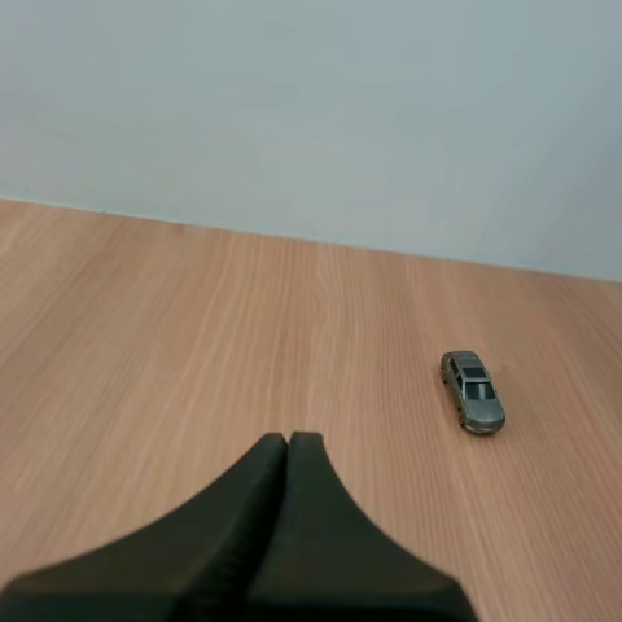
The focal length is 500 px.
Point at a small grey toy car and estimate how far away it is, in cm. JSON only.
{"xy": [481, 414], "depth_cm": 30.5}
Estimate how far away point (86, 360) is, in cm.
30.8
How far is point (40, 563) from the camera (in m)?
0.208
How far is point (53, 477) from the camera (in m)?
0.240
